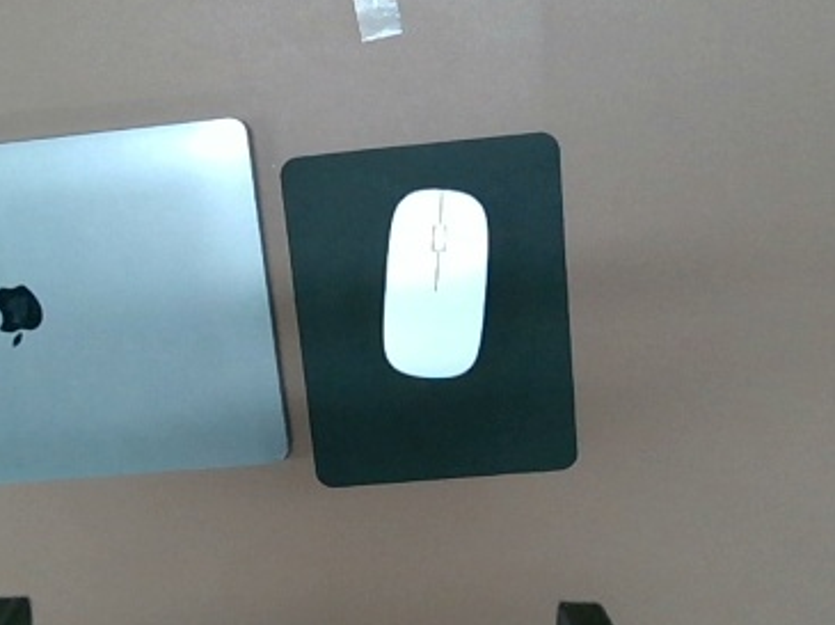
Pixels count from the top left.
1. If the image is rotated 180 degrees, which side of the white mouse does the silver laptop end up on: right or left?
Right
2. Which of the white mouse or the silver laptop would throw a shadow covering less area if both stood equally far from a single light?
The white mouse
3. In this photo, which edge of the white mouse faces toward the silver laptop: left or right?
Left
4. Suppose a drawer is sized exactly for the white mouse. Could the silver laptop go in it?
No
